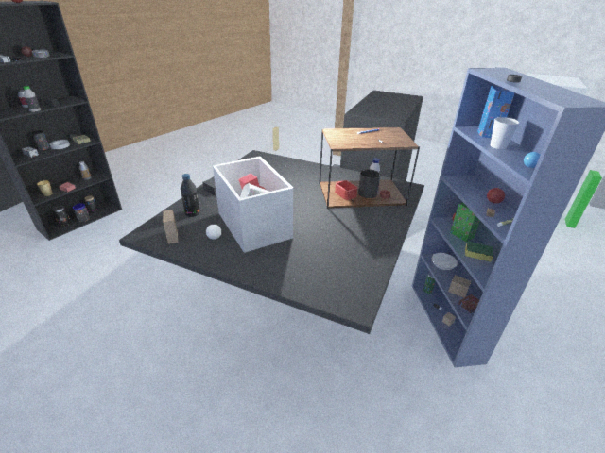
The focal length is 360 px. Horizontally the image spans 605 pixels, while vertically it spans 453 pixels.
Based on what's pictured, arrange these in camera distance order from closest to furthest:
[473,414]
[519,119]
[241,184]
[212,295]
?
[241,184]
[519,119]
[473,414]
[212,295]

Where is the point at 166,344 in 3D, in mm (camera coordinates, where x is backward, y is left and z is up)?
(-1860, 699, -611)

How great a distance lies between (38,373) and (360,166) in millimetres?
2020

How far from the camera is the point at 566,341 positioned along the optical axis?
192.6 centimetres

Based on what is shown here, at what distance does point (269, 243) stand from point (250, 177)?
0.265m

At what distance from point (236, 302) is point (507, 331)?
1.514m

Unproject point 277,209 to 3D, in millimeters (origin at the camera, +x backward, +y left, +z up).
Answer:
(-1286, 89, 62)

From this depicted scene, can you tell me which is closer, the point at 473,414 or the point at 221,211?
the point at 221,211

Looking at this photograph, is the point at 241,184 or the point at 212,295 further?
the point at 212,295

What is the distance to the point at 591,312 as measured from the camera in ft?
6.877

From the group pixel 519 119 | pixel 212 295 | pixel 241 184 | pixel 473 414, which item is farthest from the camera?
pixel 212 295

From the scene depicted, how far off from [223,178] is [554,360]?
1.850 m

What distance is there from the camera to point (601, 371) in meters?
1.779

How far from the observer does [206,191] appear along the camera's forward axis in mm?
1686

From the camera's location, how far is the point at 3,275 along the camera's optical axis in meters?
2.267

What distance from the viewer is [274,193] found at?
124.6cm

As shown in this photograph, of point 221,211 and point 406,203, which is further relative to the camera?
point 406,203

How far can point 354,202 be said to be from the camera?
160.3 centimetres

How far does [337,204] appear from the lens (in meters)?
1.591

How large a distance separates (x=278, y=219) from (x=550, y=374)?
5.130 ft

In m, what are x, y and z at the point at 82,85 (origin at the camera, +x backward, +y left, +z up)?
(-2.376, 1.446, 0.930)

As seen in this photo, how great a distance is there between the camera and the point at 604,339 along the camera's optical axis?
1.941 m

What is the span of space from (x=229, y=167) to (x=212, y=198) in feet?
0.833
